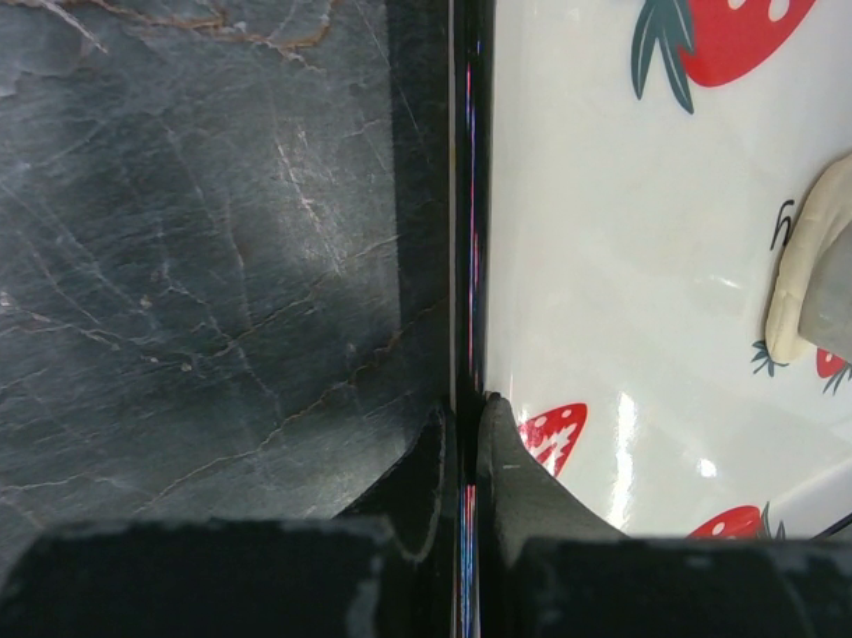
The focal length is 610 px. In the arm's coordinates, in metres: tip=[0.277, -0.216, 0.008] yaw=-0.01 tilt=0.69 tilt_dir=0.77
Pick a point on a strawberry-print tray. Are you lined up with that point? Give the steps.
Strawberry-print tray: at (679, 105)
Going straight down, the gripper lands at: (460, 403)
Gap right in the picture ~ 0.060 m
Gap up in the picture ~ 0.070 m
Picture right, in the arm's axes = (cos(yaw), sin(yaw)) = (cos(-0.01), sin(-0.01)) = (1.000, -0.010)
Picture up, in the arm's axes = (-sin(yaw), cos(yaw)) = (0.010, 1.000)
Move = gap right * picture right + gap up * picture up = 0.060 * (1.000, -0.010) + 0.070 * (0.010, 1.000) = (0.061, 0.069) m
Goal = tip + move = (0.277, -0.216) + (0.061, 0.069) = (0.338, -0.147) m
Distance to move = sqrt(0.061**2 + 0.069**2) = 0.092 m
Lined up (within 0.02 m)? 0.092 >= 0.02, so no
